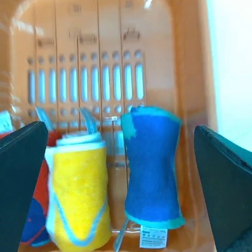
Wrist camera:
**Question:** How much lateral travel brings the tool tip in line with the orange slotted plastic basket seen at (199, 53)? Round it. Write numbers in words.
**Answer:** right: seven centimetres

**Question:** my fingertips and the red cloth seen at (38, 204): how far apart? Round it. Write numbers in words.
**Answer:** twenty-three centimetres

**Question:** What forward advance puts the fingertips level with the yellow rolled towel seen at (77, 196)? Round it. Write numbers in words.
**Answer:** three centimetres

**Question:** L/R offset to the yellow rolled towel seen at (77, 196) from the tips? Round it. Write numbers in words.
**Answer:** left: five centimetres

